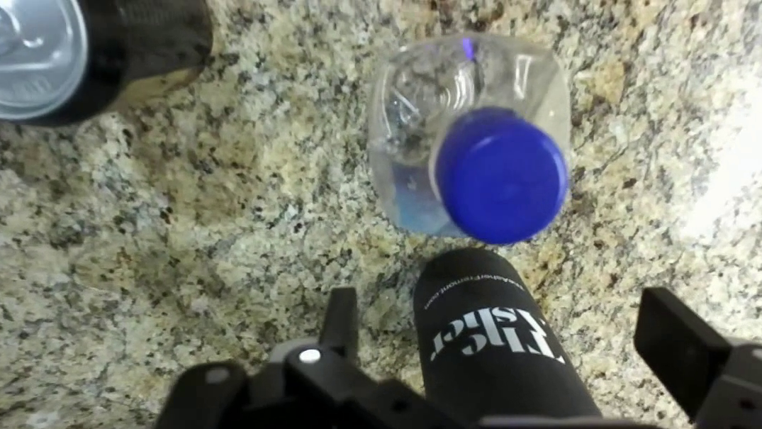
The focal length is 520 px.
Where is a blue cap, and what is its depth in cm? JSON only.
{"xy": [500, 162], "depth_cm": 11.6}
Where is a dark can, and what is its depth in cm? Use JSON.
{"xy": [500, 371], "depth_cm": 20.8}
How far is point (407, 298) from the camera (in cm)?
33.4
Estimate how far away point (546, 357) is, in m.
0.217
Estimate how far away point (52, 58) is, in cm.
15.7
